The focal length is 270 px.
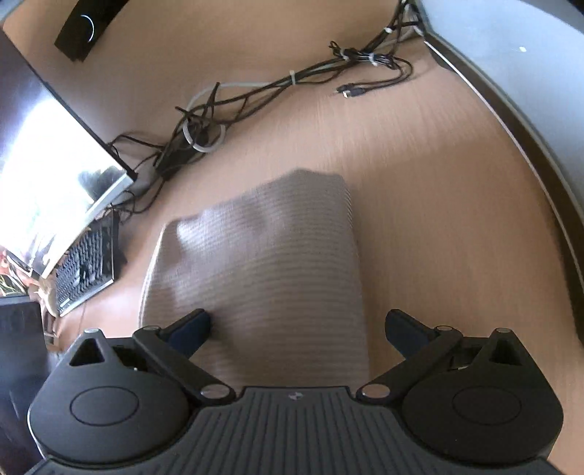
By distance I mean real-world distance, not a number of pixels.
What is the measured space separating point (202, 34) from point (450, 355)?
44.9 cm

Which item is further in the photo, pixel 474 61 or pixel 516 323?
pixel 474 61

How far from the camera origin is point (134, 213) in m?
0.462

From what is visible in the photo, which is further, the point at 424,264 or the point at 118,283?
the point at 118,283

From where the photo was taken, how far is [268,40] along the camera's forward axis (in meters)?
0.304

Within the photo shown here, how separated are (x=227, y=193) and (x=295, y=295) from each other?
222 millimetres

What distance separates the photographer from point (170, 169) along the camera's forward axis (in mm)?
423

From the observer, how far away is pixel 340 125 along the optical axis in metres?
0.253

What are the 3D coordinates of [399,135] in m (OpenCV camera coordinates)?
(0.087, -0.097, 0.206)

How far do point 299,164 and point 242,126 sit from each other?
18.0 centimetres

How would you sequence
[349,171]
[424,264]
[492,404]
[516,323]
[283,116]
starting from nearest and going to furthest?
[492,404]
[516,323]
[424,264]
[349,171]
[283,116]

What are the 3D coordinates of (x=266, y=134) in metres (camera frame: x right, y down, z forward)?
(-0.038, -0.146, 0.322)

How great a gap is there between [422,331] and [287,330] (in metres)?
0.054

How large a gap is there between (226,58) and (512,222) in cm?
41.0

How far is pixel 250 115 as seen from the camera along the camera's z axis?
37.9 centimetres

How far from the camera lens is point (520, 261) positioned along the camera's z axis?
11.5 centimetres

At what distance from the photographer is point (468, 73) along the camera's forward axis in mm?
164

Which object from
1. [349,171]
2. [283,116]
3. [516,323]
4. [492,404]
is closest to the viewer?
[492,404]

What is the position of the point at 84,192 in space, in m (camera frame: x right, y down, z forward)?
(-0.297, -0.082, 0.290)

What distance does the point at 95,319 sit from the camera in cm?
37.3

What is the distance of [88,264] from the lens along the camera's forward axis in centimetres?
40.3

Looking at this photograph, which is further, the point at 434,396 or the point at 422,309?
the point at 422,309

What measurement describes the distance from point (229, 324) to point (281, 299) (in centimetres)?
2.7
